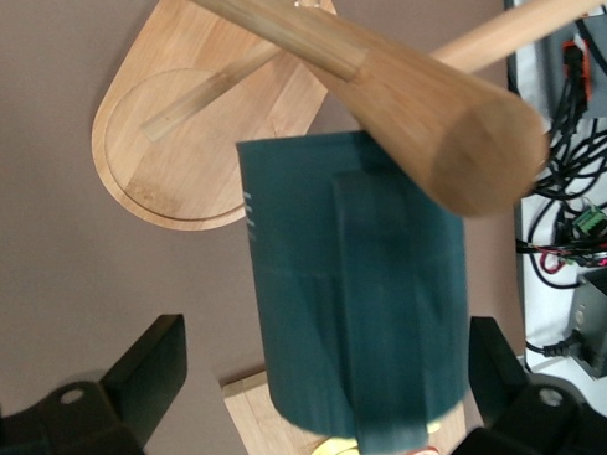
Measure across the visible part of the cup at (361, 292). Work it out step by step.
Physical span: about 6.7 cm
Opposite edges: (257, 305), (465, 280)
Span in the image = sqrt((465 - 257)^2 + (305 - 280)^2) = 209 px
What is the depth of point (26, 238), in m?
0.35
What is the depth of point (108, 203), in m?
0.36
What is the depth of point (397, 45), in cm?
12.3
